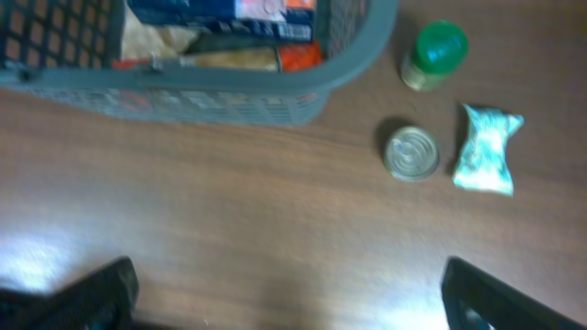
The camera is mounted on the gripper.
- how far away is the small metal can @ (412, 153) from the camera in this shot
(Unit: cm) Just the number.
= 43.0
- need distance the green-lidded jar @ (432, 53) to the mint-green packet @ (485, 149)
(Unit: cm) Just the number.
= 15.8
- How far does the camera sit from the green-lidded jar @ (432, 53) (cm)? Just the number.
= 39.1
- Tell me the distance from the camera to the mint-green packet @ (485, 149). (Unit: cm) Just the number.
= 42.1
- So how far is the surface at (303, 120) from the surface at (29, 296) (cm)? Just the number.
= 52.6
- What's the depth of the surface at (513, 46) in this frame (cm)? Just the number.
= 46.8
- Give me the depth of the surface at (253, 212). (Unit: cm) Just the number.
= 46.9
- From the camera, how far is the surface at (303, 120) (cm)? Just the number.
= 43.3
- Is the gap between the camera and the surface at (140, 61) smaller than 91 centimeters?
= yes
